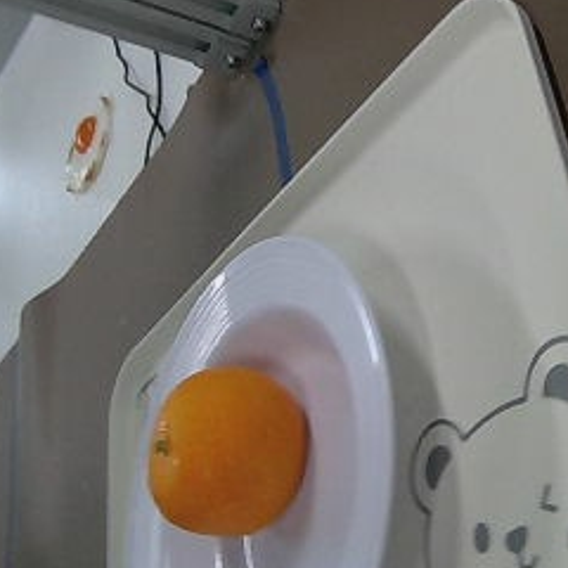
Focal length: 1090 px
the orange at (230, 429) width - 7 cm
